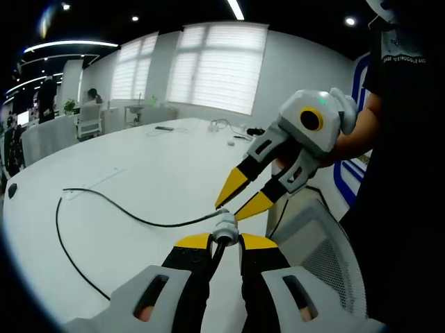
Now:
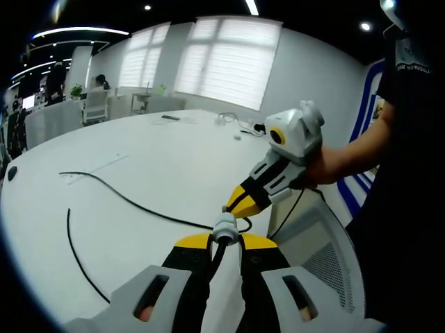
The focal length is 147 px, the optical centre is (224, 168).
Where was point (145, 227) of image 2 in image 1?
[146, 238]
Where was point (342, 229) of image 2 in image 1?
[337, 226]
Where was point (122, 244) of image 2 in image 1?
[125, 255]
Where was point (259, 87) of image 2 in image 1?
[249, 91]
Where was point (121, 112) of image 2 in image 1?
[115, 125]
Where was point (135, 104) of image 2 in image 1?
[128, 116]
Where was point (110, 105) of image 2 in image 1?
[103, 119]
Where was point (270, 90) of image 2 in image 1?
[261, 93]
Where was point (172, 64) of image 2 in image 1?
[162, 74]
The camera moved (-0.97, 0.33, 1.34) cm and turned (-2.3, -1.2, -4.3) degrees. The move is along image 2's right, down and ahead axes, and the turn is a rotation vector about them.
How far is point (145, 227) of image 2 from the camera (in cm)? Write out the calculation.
In image 1: (146, 238)
Lens distortion: too large to triangulate
Depth ≈ 28.1 cm
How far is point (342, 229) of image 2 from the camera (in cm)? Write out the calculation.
In image 1: (337, 226)
Lens distortion: too large to triangulate
Depth ≈ 18.5 cm
